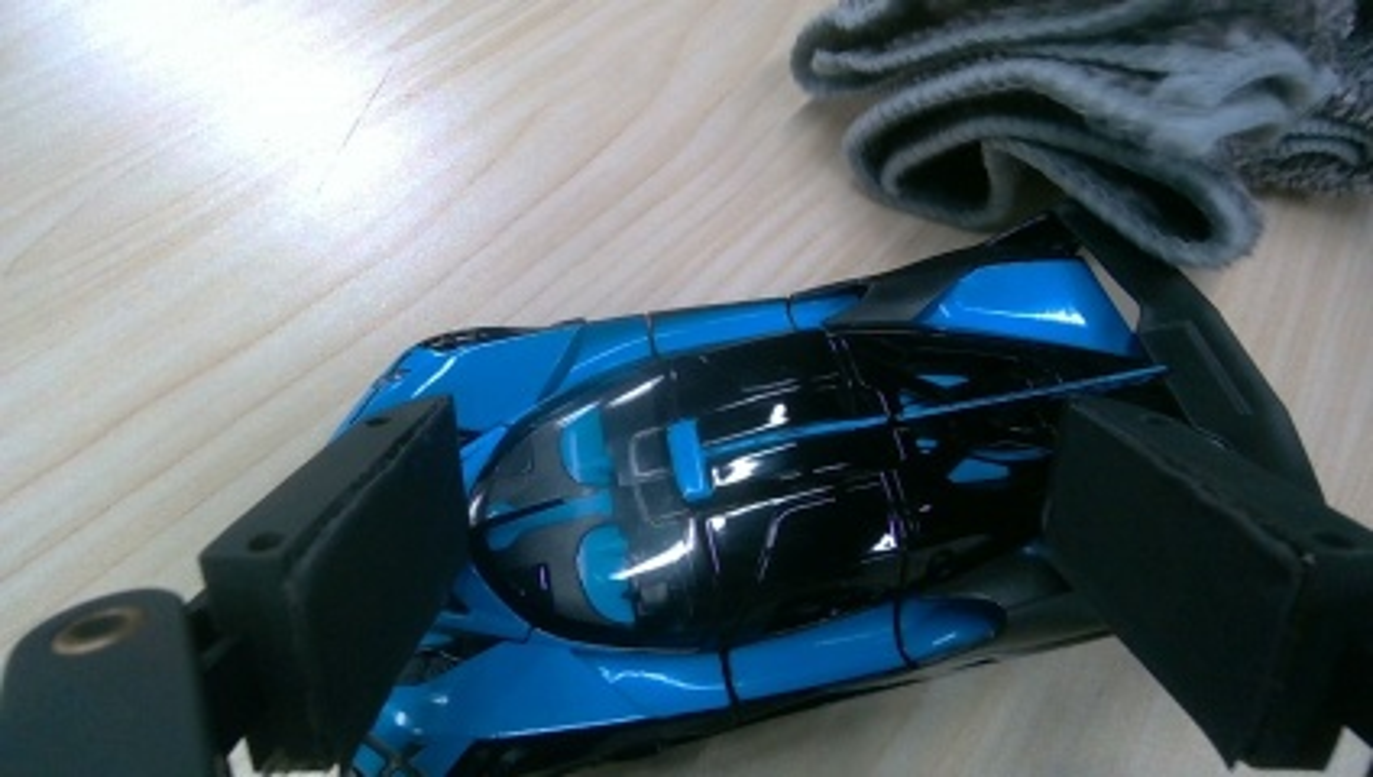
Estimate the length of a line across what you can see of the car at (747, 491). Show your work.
True span ~ 6.3 cm
Edge pixels: (712, 305), (789, 706)
Span in pixels = sqrt((789 - 712)**2 + (706 - 305)**2) = 408 px
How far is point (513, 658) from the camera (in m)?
0.09
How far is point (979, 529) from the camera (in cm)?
9.7
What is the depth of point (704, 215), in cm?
16.1
